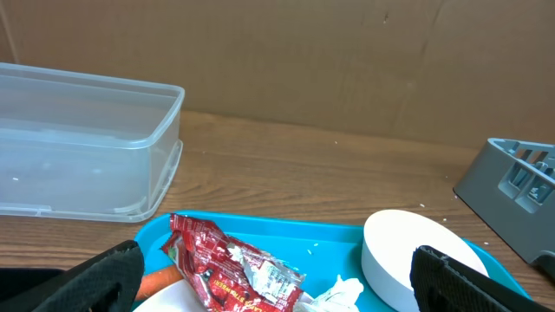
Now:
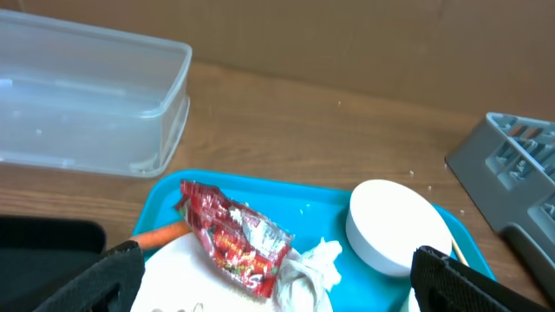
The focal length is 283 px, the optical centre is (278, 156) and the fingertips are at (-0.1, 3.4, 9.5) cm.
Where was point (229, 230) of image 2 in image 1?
[228, 273]
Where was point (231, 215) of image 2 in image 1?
[229, 254]
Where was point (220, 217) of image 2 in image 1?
[217, 259]
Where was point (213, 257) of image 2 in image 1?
[209, 308]
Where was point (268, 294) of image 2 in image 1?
out of view
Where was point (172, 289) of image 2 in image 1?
out of view
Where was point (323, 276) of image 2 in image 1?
out of view
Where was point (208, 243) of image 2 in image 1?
[203, 290]
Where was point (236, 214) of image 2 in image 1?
[235, 252]
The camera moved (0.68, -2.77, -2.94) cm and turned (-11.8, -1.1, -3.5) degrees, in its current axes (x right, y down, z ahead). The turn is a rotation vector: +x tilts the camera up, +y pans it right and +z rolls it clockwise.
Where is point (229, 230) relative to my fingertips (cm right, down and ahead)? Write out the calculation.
Match in image 1: (228, 273)
Lens distortion: small
With the camera's turn undone = (228, 273) rotated by (11.8, 1.1, 3.5) degrees = (231, 206)
Parallax in y = 206 − 230 = -24 px
Pixels from centre = 206 − 156 = 50 px
Depth = (focal length × move down − pixels from centre × move ahead) / parallax = (283 × (-2.77) − 50 × (-2.94)) / (-24) = (-783.91 − (-147)) / (-24) = -636.91 / (-24) = 26.5 cm
Right of the camera = (x − centre x) × depth / focal length = (229 − 278) × 26.5 / 283 = -4.6 cm
Down from the camera = (y − centre y) × depth / focal length = (230 − 156) × 26.5 / 283 = 6.9 cm
Offset = (right, down, depth) − fingertips = (-4.6, 6.9, 26.5) − (-0.1, 3.4, 9.5) = (-4.5, 3.5, 17.0) cm
Between the fingers? no
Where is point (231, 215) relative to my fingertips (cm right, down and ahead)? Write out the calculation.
Match in image 1: (229, 254)
Lens distortion: small
With the camera's turn undone = (229, 254) rotated by (11.8, 1.1, 3.5) degrees = (233, 189)
Parallax in y = 189 − 215 = -26 px
Pixels from centre = 189 − 156 = 33 px
Depth = (focal length × move down − pixels from centre × move ahead) / parallax = (283 × (-2.77) − 33 × (-2.94)) / (-26) = (-783.91 − (-97.02)) / (-26) = -686.89 / (-26) = 26.4 cm
Right of the camera = (x − centre x) × depth / focal length = (231 − 278) × 26.4 / 283 = -4.4 cm
Down from the camera = (y − centre y) × depth / focal length = (215 − 156) × 26.4 / 283 = 5.5 cm
Offset = (right, down, depth) − fingertips = (-4.4, 5.5, 26.4) − (-0.1, 3.4, 9.5) = (-4.3, 2.1, 16.9) cm
Between the fingers? no
